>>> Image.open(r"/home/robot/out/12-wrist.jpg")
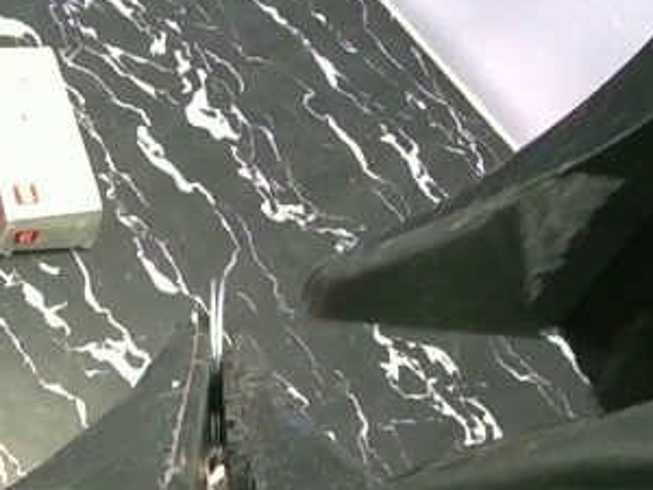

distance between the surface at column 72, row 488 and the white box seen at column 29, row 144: 396 mm
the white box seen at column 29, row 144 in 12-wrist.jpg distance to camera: 441 mm
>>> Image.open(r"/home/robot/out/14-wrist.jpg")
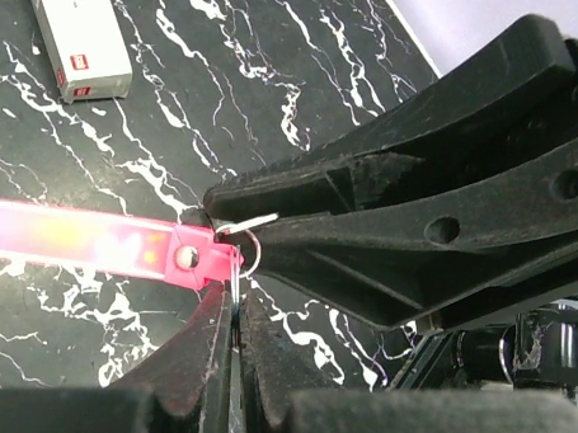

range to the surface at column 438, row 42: 665 mm
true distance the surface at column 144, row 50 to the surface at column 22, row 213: 337 mm
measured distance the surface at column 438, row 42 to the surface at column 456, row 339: 374 mm
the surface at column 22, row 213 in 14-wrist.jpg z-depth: 140 mm
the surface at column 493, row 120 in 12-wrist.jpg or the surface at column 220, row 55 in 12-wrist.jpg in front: the surface at column 220, row 55 in 12-wrist.jpg
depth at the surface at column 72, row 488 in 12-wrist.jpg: 76 mm
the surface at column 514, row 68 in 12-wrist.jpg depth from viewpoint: 739 mm
